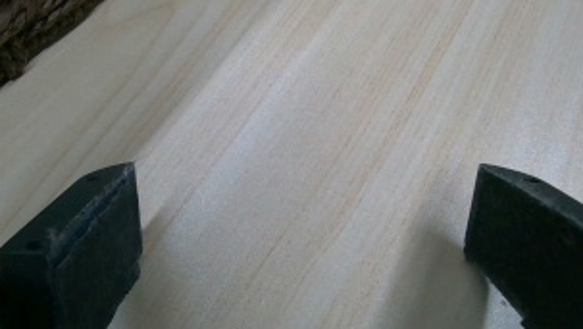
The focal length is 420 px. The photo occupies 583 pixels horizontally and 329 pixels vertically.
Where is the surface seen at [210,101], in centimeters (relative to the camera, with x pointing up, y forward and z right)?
(1.9, 12.2, -2.4)

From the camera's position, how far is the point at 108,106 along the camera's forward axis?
0.391ft

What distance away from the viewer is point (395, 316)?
3.84 inches

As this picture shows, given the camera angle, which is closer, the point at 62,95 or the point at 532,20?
the point at 62,95

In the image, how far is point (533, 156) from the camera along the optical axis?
0.120 metres

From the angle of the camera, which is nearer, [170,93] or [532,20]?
[170,93]

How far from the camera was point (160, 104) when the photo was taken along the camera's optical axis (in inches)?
4.76

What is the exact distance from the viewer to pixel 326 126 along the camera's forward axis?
121mm

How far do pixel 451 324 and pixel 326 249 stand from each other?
0.033 metres

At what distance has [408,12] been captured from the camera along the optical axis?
144 millimetres

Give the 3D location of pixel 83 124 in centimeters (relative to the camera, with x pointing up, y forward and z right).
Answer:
(1.2, 11.6, -6.0)

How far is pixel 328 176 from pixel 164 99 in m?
0.053

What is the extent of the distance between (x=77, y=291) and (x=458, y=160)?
0.324 feet

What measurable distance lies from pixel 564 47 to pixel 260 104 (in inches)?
3.99

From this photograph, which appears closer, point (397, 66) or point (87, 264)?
point (87, 264)

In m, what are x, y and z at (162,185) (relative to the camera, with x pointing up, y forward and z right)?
(-0.006, 0.109, -0.034)

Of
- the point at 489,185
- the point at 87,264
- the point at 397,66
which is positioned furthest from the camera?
the point at 397,66

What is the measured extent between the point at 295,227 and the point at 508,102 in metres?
0.076

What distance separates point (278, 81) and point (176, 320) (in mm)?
73

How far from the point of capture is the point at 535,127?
124mm

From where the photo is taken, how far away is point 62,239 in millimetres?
59

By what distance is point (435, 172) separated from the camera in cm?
11.6

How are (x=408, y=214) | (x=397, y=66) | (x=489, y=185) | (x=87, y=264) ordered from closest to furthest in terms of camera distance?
(x=87, y=264), (x=489, y=185), (x=408, y=214), (x=397, y=66)
